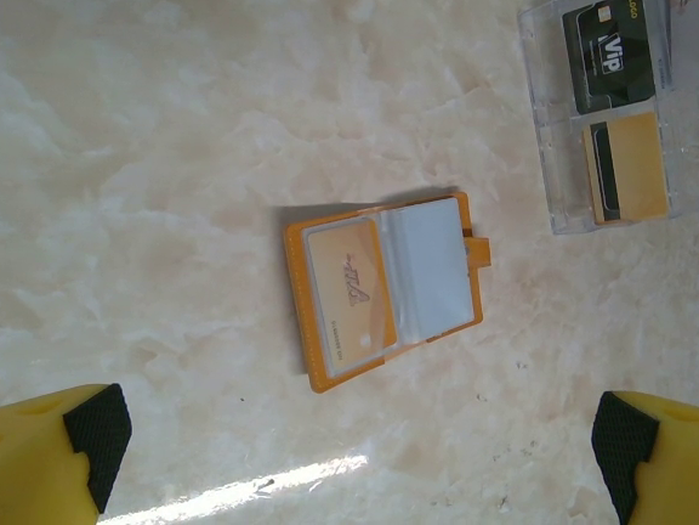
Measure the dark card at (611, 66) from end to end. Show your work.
Actual size ≈ 8.6 cm
Edges: (601, 2), (618, 106)
Size in pixels = √((618 - 601)² + (106 - 2)²) = 105 px
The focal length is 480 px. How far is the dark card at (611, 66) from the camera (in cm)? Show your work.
Depth = focal length · actual size / size in pixels = 480 · 8.6 / 105 = 39.3 cm
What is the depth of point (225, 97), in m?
0.278
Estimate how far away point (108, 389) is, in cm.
8.8
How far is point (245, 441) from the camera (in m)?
0.280
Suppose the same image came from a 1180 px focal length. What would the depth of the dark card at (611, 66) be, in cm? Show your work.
Depth = focal length · actual size / size in pixels = 1180 · 8.6 / 105 = 96.6 cm
